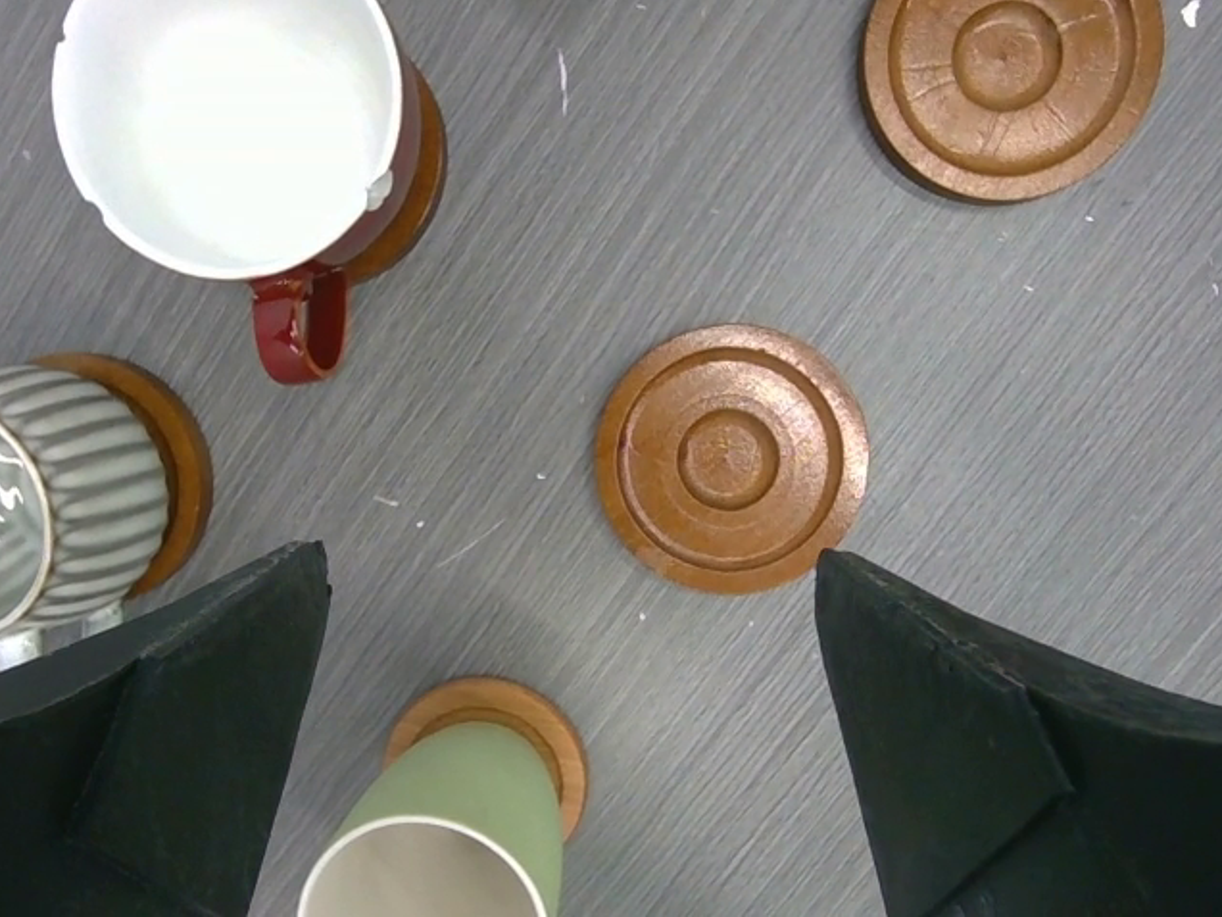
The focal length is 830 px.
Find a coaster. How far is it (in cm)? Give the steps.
Position in the image: (733, 446)
Opposite edges: (596, 459), (867, 459)
Size in the image = 867 − 596 = 271 px
Actual size ≈ 10.8 cm
Depth = focal length × actual size / size in the image = 830 × 10.8 / 271 = 33.1 cm
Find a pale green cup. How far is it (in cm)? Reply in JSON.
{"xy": [454, 802], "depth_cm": 28.0}
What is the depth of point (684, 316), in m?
0.339
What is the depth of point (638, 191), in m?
0.335
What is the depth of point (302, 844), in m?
0.375
